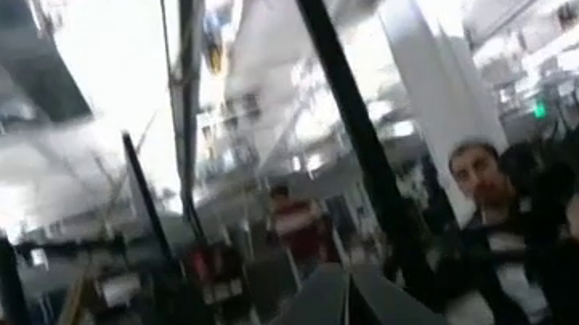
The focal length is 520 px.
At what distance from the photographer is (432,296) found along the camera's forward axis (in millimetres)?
730

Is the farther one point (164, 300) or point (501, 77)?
point (501, 77)

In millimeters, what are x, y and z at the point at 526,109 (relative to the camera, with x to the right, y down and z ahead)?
(1890, -419, 4137)

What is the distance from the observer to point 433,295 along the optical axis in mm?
730

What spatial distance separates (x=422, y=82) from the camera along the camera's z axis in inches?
138.27

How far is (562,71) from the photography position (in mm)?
4050

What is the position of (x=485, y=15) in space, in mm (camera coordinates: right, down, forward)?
(1492, -1122, 4012)

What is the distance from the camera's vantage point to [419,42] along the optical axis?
351.9cm

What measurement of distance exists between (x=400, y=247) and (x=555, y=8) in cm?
402.1

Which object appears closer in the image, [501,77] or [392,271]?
[392,271]

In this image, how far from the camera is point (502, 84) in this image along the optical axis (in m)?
4.206

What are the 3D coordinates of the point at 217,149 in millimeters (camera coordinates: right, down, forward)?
(-582, -99, 4229)

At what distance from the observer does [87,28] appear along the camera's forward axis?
3116mm

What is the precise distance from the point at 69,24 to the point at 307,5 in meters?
2.659

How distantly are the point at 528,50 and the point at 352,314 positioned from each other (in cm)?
455.6

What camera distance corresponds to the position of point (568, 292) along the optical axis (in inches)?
29.27

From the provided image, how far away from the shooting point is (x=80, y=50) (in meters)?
3.233

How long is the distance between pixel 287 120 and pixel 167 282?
3.686 m

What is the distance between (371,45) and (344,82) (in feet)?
11.162

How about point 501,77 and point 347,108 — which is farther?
point 501,77
